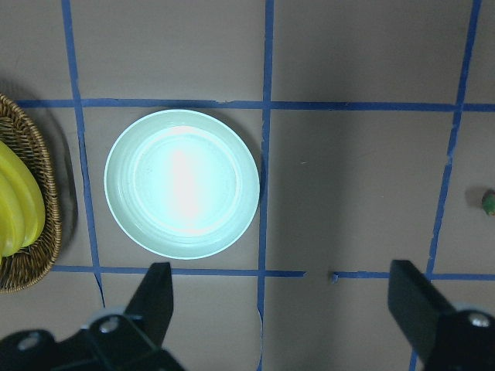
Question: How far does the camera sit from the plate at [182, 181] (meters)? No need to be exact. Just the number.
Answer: 0.47

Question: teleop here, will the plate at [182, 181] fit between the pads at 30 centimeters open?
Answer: Yes

